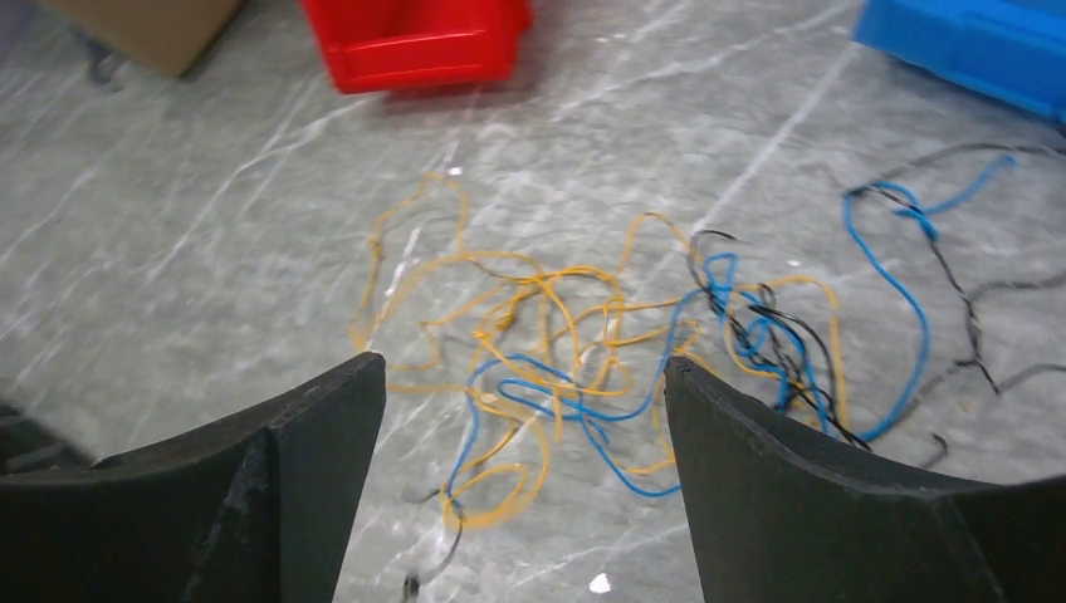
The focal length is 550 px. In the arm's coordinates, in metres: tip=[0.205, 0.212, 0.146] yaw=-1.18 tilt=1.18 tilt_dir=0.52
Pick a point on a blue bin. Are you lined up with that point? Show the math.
Blue bin: pixel (986, 43)
Where the gripper would land if lowered vertically: (614, 411)
Offset right in the image ≈ 0.172 m
Offset up in the image ≈ 0.143 m
Image right, in the arm's axes = (cos(yaw), sin(yaw)) = (cos(-1.18), sin(-1.18)) = (0.381, -0.925)
Image up, in the arm's axes = (-sin(yaw), cos(yaw)) = (0.925, 0.381)
Move = offset right × image right + offset up × image up = 0.172 × (0.381, -0.925) + 0.143 × (0.925, 0.381) = (0.198, -0.105) m
New position = tip + move = (0.205, 0.212) + (0.198, -0.105) = (0.403, 0.107) m
Length of the move = √(0.198² + (-0.105)²) = 0.224 m
Lined up (within 0.02 m)? 0.224 ≥ 0.02, so no
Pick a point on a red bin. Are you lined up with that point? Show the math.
Red bin: pixel (397, 44)
Where the gripper would land if lowered vertically: (614, 411)
Offset right in the image ≈ -0.111 m
Offset up in the image ≈ 0.212 m
Image right, in the arm's axes = (cos(yaw), sin(yaw)) = (cos(-1.18), sin(-1.18)) = (0.381, -0.925)
Image up, in the arm's axes = (-sin(yaw), cos(yaw)) = (0.925, 0.381)
Move = offset right × image right + offset up × image up = -0.111 × (0.381, -0.925) + 0.212 × (0.925, 0.381) = (0.154, 0.183) m
New position = tip + move = (0.205, 0.212) + (0.154, 0.183) = (0.359, 0.395) m
Length of the move = √(0.154² + 0.183²) = 0.239 m
Lined up (within 0.02 m)? 0.239 ≥ 0.02, so no
